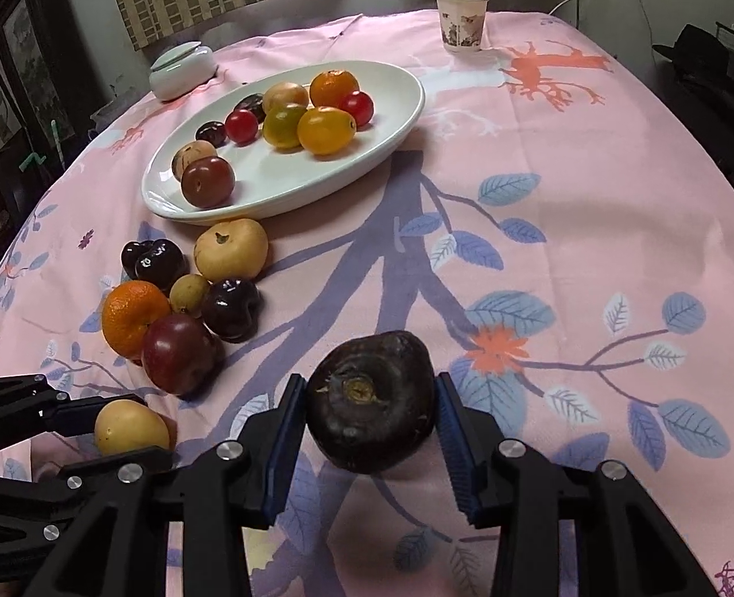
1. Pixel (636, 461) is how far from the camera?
0.099 meters
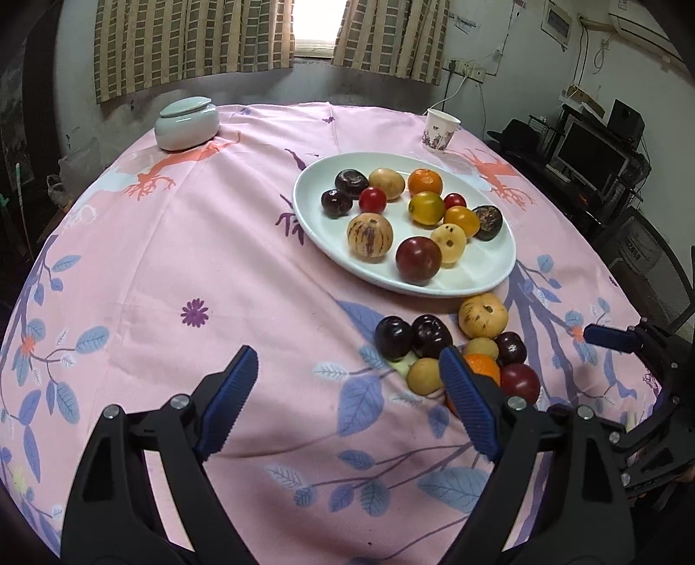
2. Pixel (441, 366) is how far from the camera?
0.113 meters
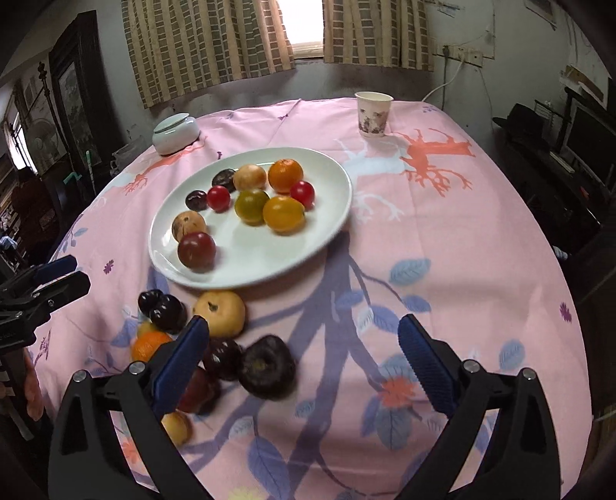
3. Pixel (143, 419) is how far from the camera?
0.040 meters
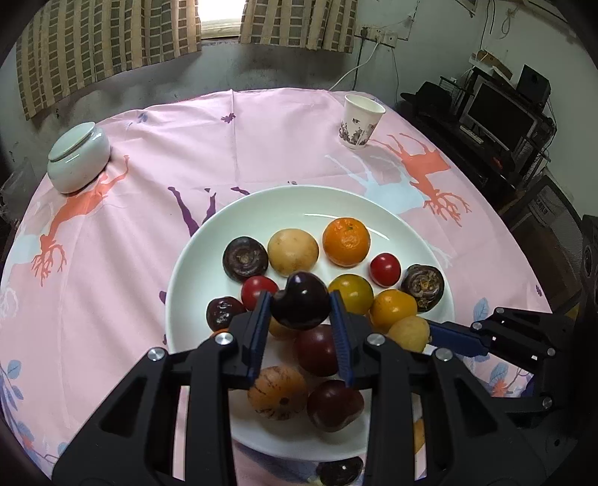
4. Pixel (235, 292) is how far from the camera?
0.194 meters
